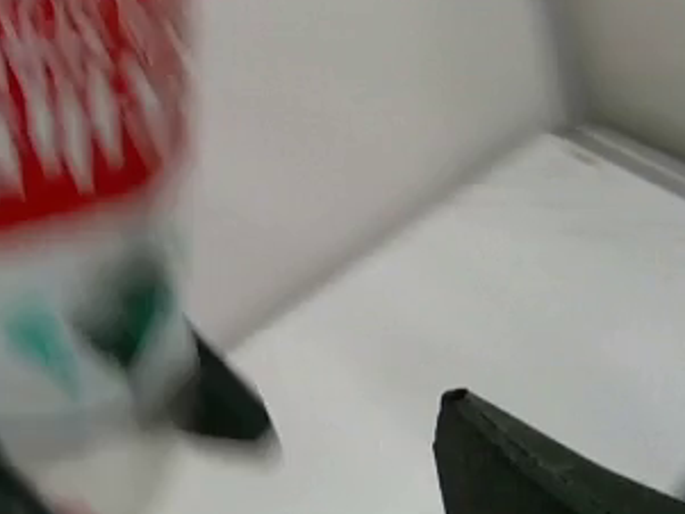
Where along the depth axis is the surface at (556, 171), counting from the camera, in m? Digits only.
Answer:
0.876
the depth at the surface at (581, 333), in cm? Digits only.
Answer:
73.9
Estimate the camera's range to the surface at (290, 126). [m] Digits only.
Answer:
0.799
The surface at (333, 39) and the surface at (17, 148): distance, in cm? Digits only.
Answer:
69.2
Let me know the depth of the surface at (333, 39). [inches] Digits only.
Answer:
31.1
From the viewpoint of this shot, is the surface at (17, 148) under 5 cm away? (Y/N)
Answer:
N
